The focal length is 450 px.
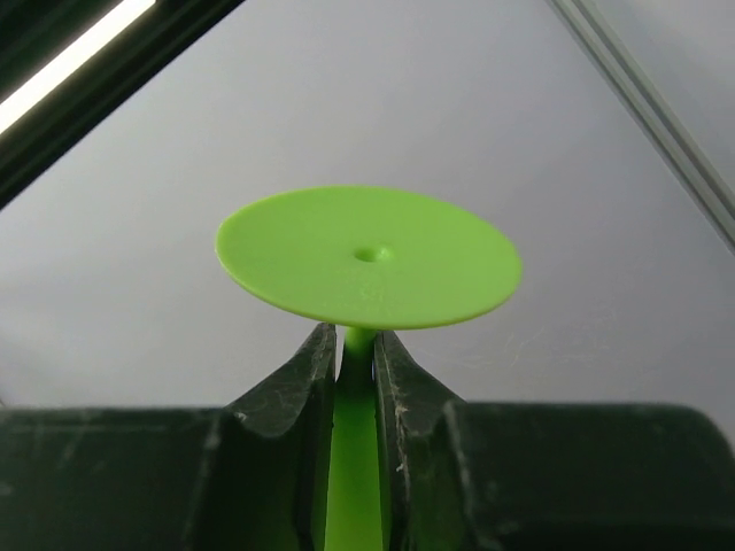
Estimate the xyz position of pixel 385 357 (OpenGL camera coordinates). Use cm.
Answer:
(0.6, -1.9, -11.0)

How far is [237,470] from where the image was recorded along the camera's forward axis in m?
0.04

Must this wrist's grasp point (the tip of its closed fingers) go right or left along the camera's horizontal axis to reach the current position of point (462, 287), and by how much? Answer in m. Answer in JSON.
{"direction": "right", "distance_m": 0.024}

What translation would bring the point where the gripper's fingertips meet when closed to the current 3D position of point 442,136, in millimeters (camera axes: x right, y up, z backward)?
(117, 223, -488)

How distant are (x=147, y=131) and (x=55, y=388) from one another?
421 millimetres

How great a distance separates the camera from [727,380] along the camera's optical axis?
0.64 m

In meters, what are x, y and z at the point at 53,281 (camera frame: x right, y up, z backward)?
(-0.469, -0.002, -0.681)

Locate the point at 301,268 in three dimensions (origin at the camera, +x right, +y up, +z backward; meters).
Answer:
(-0.013, 0.003, -0.101)

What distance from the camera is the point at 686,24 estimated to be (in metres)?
0.50

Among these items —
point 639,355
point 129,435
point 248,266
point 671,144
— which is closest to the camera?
point 129,435

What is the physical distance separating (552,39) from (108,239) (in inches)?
27.62

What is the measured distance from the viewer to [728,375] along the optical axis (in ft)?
2.10

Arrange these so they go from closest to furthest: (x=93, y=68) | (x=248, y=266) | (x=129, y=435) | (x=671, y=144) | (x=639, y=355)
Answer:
(x=129, y=435) → (x=248, y=266) → (x=671, y=144) → (x=639, y=355) → (x=93, y=68)

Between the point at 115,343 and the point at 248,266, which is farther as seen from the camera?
the point at 115,343

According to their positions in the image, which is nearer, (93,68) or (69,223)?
(69,223)

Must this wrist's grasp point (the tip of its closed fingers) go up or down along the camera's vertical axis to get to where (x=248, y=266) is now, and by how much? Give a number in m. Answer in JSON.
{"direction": "up", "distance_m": 0.021}

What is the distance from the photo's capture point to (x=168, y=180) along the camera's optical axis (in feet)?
2.17

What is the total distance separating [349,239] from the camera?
0.11 meters

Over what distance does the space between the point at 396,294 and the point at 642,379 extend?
699 millimetres

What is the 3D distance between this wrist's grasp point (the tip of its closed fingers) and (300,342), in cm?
52.9

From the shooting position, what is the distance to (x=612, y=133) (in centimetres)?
62.5

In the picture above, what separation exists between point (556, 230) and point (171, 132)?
57.3 cm

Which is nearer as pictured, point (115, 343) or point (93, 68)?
point (115, 343)

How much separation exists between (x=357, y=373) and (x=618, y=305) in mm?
642

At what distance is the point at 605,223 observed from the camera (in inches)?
25.02

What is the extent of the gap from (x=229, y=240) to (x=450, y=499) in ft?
0.28

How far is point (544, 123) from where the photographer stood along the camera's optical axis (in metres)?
0.63
